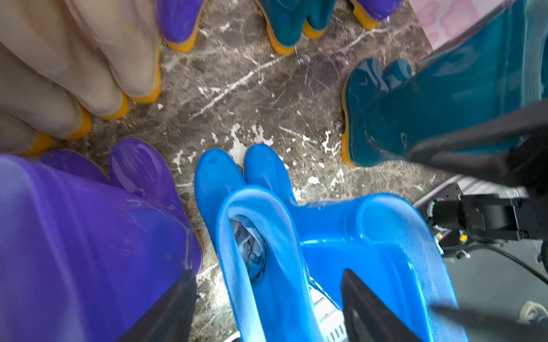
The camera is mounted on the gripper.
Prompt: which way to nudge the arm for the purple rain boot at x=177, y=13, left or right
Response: left

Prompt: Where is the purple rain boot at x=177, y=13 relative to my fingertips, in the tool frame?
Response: Left 15.1 cm, up 16.4 cm, forward 33.9 cm

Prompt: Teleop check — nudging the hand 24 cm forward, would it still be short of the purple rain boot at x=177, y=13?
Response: Yes

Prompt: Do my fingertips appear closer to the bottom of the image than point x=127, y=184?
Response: Yes

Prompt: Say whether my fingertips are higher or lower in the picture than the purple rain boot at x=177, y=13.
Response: Lower

